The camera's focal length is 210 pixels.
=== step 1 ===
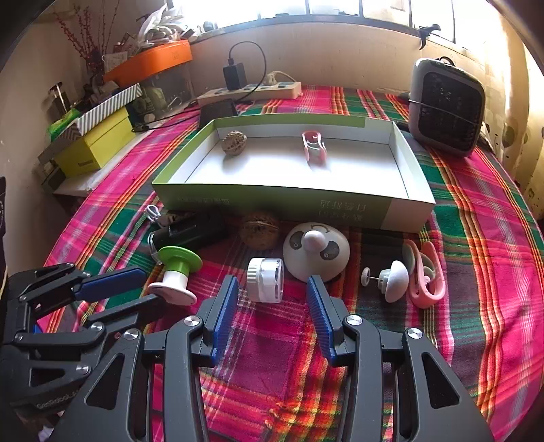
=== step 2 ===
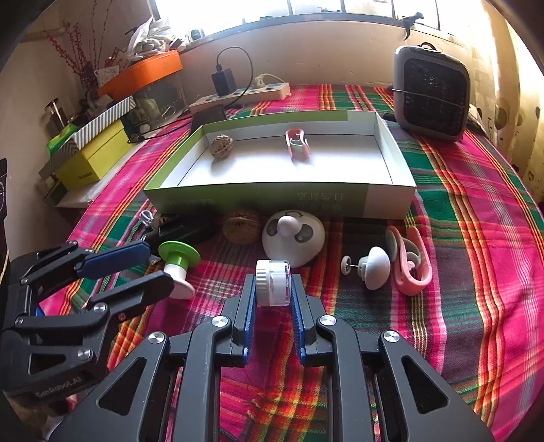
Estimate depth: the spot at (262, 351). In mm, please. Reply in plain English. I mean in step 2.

The camera is 108 millimetres from the spot at (262, 351).

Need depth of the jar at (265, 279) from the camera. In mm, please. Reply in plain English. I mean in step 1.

Close to 113 millimetres.

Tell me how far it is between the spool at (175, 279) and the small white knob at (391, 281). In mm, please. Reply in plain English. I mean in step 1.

Roughly 131 millimetres.

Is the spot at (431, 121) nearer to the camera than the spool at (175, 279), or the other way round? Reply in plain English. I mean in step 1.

Looks like the spool at (175, 279).

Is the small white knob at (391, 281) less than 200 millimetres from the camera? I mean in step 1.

yes

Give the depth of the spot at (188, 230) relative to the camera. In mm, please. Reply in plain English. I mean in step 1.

Around 150 millimetres.

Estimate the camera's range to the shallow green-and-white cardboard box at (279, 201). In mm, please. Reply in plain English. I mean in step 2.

156 millimetres from the camera.

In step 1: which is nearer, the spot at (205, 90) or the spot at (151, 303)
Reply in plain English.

The spot at (151, 303) is in front.

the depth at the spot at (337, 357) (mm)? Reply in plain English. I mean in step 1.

Its depth is about 64 millimetres.

